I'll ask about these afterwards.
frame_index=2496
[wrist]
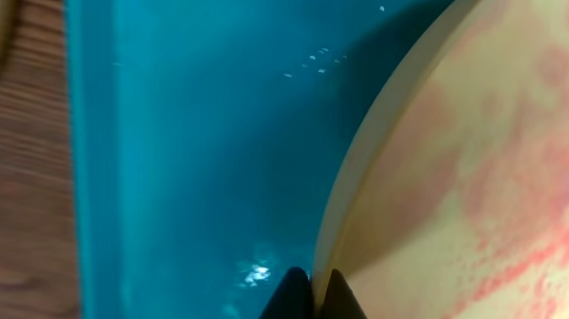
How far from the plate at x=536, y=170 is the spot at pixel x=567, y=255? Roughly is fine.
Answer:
About 4 centimetres.
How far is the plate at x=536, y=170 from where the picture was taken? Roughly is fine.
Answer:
About 10 centimetres.
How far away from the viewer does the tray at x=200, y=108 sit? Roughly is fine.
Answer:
About 19 centimetres.
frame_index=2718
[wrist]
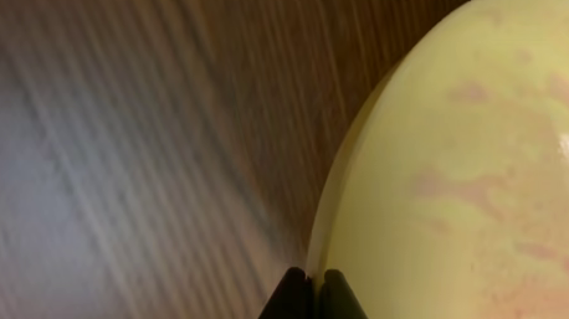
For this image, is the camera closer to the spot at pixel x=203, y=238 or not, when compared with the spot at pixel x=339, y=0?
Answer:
No.
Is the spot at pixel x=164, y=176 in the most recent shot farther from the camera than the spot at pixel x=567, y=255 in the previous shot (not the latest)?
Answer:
Yes.
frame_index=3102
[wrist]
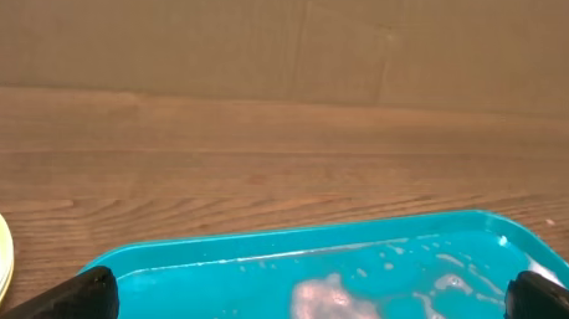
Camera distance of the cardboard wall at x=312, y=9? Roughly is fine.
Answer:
About 58 centimetres.
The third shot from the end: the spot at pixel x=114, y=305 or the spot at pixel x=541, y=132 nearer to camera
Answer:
The spot at pixel x=541, y=132.
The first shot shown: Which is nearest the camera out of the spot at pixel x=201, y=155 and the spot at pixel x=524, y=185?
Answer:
The spot at pixel x=524, y=185.
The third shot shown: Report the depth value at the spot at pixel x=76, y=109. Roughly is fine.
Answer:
About 53 centimetres.
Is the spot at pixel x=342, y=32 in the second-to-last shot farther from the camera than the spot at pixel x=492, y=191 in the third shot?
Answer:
No.
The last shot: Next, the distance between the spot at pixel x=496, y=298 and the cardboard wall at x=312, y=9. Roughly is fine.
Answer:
About 45 centimetres.
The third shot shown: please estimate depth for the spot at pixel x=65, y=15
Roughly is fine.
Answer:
About 54 centimetres.
